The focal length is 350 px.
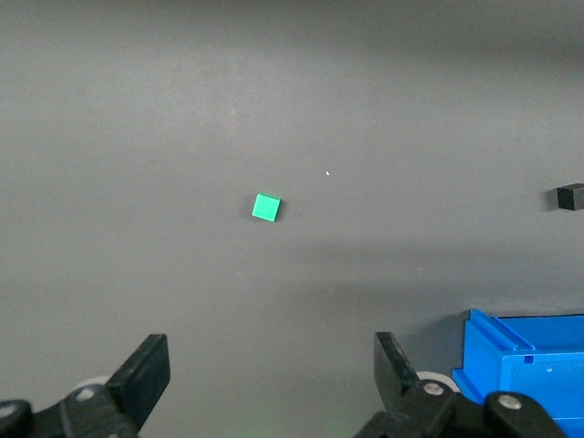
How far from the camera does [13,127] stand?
56.8 cm

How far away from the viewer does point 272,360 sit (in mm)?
635

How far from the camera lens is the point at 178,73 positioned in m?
0.55

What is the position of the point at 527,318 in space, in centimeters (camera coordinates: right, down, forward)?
(40.3, 16.6, 60.6)

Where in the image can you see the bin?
(524, 364)

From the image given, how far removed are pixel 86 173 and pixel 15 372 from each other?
0.40 m

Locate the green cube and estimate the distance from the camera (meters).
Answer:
(267, 209), 0.574 meters

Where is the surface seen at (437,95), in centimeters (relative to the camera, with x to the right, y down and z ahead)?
(22.6, -20.2, 55.6)

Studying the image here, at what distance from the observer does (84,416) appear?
0.09 meters

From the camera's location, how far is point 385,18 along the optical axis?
53.8cm

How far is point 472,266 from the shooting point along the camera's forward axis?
0.60m

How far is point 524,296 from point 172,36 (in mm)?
724

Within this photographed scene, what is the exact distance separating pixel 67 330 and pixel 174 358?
19.8 cm

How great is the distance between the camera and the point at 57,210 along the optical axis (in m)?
0.59

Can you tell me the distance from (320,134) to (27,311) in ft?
1.96

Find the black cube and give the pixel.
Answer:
(571, 197)

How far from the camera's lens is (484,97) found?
0.56 metres

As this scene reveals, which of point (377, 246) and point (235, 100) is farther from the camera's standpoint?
point (377, 246)

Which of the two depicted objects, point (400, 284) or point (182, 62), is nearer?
point (182, 62)
